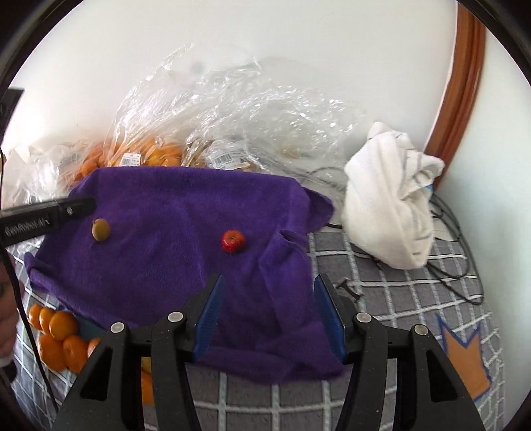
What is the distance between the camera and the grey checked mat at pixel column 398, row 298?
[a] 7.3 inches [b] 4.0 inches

a

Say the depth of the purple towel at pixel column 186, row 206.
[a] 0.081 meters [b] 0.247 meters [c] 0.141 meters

b

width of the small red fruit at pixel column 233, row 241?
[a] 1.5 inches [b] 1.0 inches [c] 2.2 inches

b

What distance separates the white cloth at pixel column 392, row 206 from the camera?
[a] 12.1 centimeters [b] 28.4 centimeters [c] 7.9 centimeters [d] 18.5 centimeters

d

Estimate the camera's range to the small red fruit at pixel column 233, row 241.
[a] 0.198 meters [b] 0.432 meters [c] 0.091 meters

a

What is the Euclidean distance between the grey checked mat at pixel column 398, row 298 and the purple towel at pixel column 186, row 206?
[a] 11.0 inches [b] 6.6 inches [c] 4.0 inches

a

